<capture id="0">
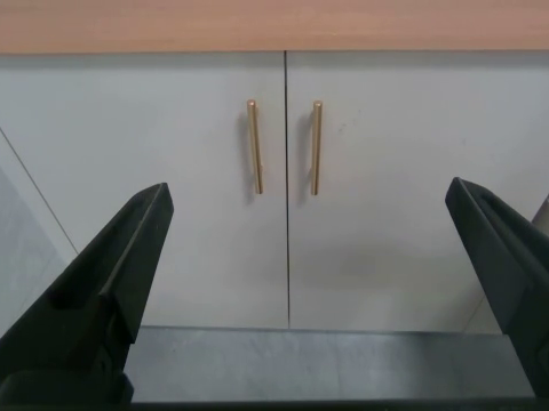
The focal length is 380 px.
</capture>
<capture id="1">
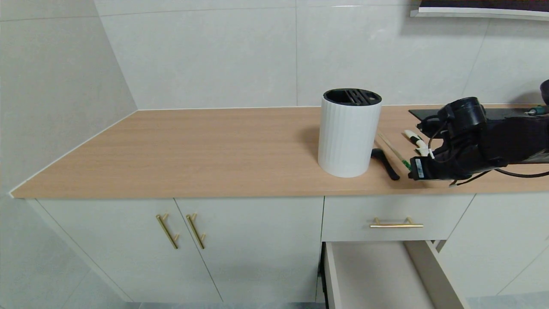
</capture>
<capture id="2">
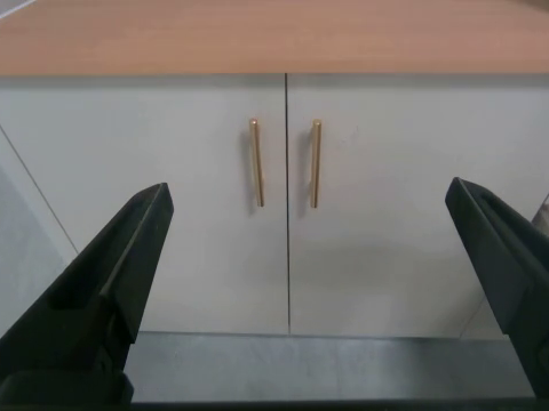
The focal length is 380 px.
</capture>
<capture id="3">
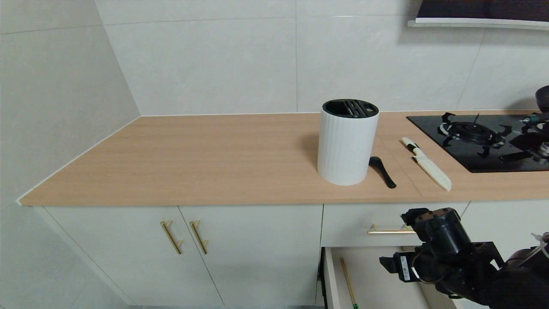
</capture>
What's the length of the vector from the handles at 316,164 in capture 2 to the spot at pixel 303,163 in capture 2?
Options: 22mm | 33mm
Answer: 22mm
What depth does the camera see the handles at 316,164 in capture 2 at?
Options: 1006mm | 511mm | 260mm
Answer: 511mm
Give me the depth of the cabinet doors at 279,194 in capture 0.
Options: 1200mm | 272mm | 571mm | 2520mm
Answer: 571mm
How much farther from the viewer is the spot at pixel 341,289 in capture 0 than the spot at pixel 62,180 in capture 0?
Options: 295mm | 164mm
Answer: 164mm
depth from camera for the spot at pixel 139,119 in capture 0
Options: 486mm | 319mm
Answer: 486mm
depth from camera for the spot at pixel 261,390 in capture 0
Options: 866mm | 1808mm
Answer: 866mm
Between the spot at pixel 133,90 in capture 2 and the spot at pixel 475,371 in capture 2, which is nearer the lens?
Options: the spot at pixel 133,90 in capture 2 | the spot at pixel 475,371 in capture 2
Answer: the spot at pixel 133,90 in capture 2
